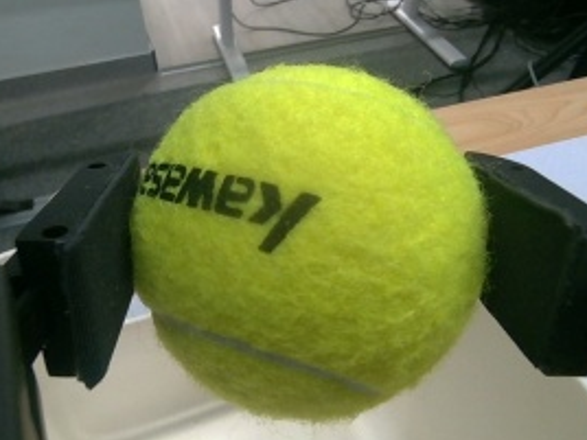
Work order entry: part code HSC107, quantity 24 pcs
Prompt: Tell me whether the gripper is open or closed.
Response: The gripper is partly open, with its jaws closed around an object.

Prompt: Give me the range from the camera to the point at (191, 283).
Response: 8.4 centimetres

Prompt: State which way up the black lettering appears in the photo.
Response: Upside down

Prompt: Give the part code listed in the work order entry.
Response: The part code is HSC107.

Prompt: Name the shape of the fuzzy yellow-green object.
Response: Round, like a sphere

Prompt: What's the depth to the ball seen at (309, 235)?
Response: 7.7 centimetres

